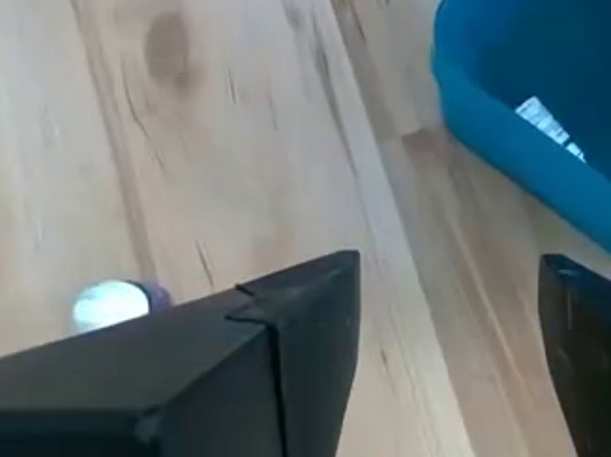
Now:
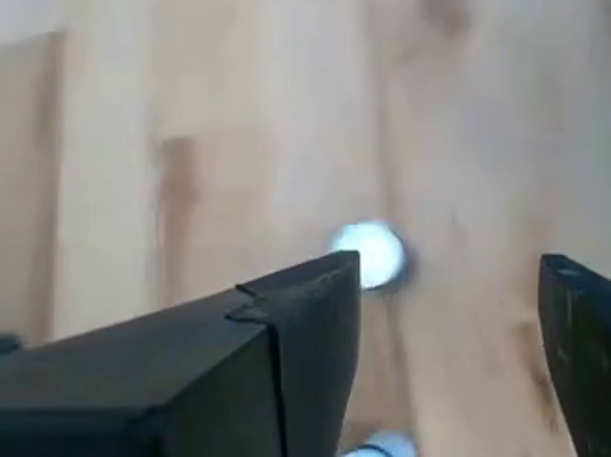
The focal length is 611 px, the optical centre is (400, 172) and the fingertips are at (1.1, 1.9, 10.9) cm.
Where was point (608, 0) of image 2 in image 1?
[316, 53]
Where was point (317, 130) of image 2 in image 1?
[57, 195]
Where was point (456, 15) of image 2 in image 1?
[184, 73]
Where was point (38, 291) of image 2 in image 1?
out of view
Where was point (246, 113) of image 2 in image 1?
out of view
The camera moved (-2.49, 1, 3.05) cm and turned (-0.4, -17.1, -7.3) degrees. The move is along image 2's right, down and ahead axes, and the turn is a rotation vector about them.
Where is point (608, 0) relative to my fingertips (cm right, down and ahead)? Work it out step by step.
Match in image 1: (316, 53)
Lens distortion: small
With the camera's turn undone = (316, 53) rotated by (0.4, 17.1, 7.3) degrees = (516, 50)
Parallax in x = 516 - 608 = -92 px
Pixels from centre = 516 - 400 = 116 px
Depth = (focal length · move right - pixels from centre · move ahead) / parallax = (611 · (-2.49) - 116 · 3.05) / (-92) = (-1521.39 - 353.8) / (-92) = -1875.19 / (-92) = 20.4 cm
Right of the camera = (x - centre x) · depth / focal length = (608 - 400) · 20.4 / 611 = 6.9 cm
Down from the camera = (y - centre y) · depth / focal length = (0 - 172) · 20.4 / 611 = -5.7 cm
From the fingertips = (right, down, depth) - fingertips = (6.9, -5.7, 20.4) - (1.1, 1.9, 10.9) = (5.8, -7.6, 9.5) cm
Would closing now pinch that exact spot? no
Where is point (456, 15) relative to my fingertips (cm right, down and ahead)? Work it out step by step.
Match in image 1: (184, 73)
Lens distortion: small
With the camera's turn undone = (184, 73) rotated by (0.4, 17.1, 7.3) degrees = (388, 60)
Parallax in x = 388 - 456 = -68 px
Pixels from centre = 388 - 400 = -12 px
Depth = (focal length · move right - pixels from centre · move ahead) / parallax = (611 · (-2.49) - (-12) · 3.05) / (-68) = (-1521.39 - (-36.6)) / (-68) = -1484.79 / (-68) = 21.8 cm
Right of the camera = (x - centre x) · depth / focal length = (456 - 400) · 21.8 / 611 = 2.0 cm
Down from the camera = (y - centre y) · depth / focal length = (15 - 172) · 21.8 / 611 = -5.6 cm
From the fingertips = (right, down, depth) - fingertips = (2.0, -5.6, 21.8) - (1.1, 1.9, 10.9) = (0.9, -7.5, 10.9) cm
Would closing now pinch that exact spot? no
